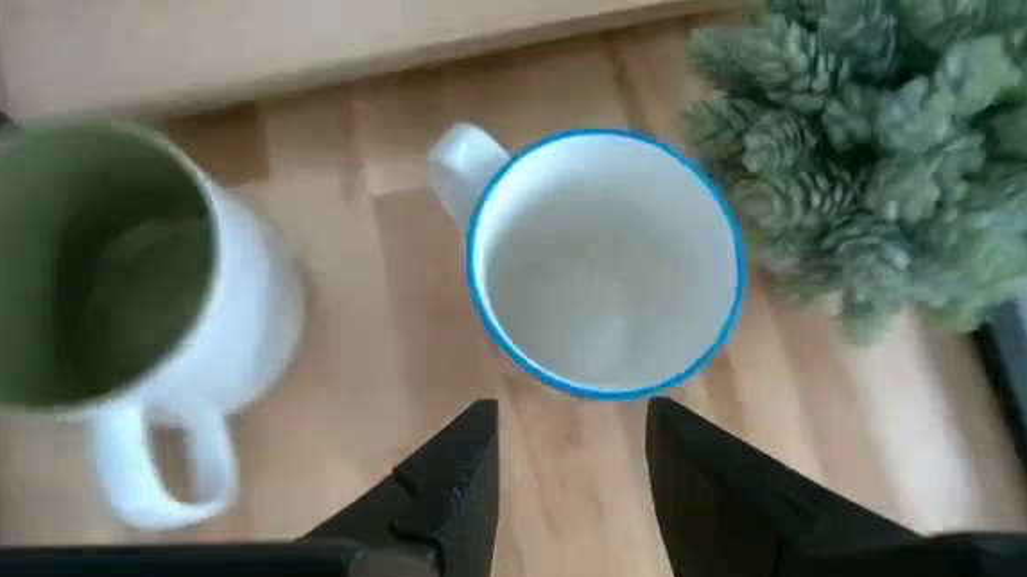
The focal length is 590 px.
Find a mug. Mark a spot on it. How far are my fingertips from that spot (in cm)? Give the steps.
Where the fingertips would meet: pixel (579, 424), depth ≈ 10.9 cm
Mug: pixel (594, 217), depth ≈ 20.6 cm
Forward = object depth - fingertip depth = 20.6 - 10.9 = 9.7 cm
Right of the fingertips ≈ 1.4 cm
Down from the fingertips ≈ -5.6 cm
Straight-line distance = √(forward² + right² + down²) = √(9.7² + 1.4² + (-5.6)²) = 11.3 cm
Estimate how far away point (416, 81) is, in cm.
29.3
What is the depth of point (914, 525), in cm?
27.9
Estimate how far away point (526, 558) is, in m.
0.26
